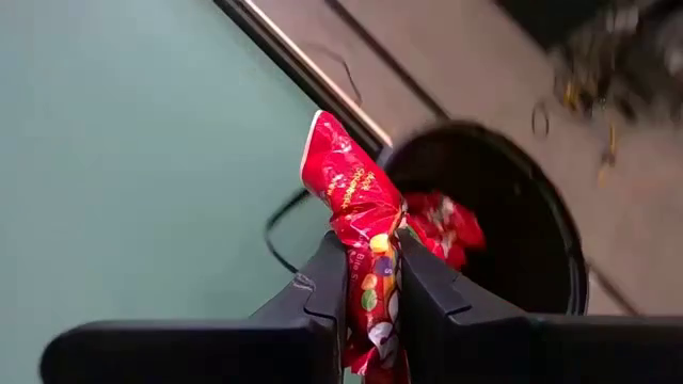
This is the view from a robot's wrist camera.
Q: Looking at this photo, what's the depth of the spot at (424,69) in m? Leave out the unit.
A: 1.82
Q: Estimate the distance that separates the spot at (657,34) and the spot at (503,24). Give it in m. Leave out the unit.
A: 1.64
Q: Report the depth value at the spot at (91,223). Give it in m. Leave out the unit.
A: 0.27
